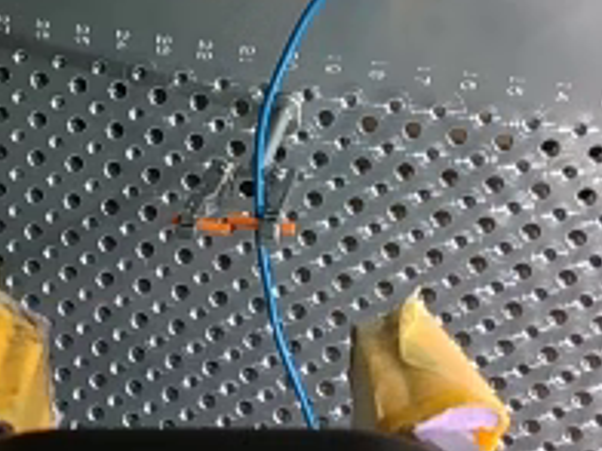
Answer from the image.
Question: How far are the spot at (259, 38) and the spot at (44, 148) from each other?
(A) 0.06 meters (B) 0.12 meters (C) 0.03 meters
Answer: B

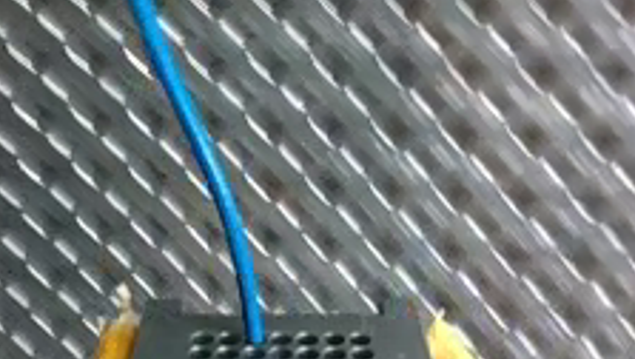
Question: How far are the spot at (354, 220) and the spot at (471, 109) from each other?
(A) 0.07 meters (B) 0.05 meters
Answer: B

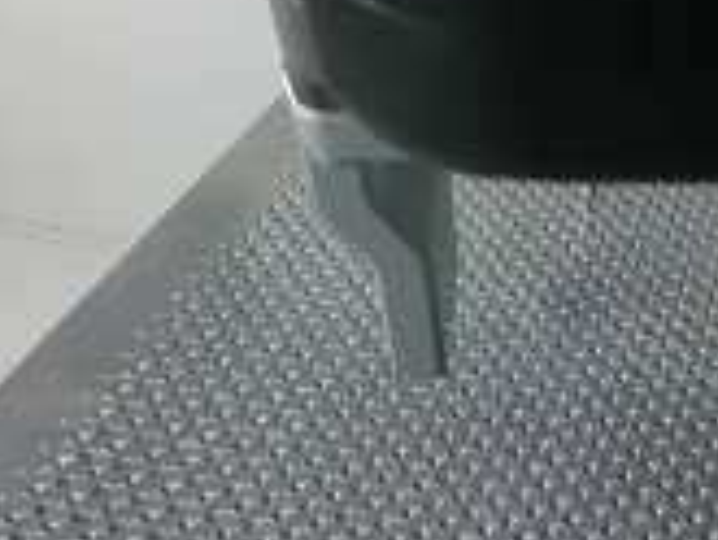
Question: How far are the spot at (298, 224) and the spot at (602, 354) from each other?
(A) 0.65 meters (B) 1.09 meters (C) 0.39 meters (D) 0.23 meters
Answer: D

